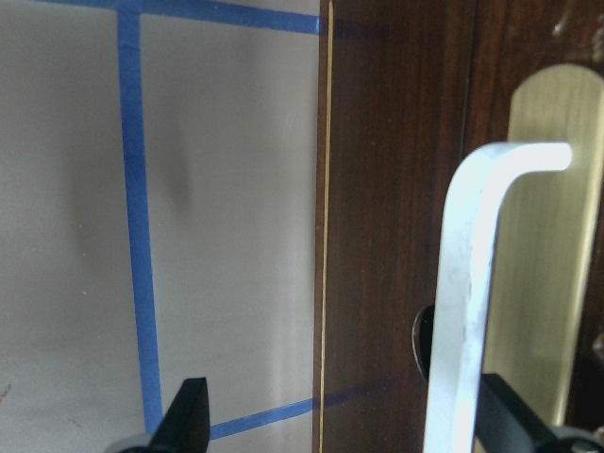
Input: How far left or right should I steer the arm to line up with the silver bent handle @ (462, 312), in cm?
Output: 3.1 cm to the right
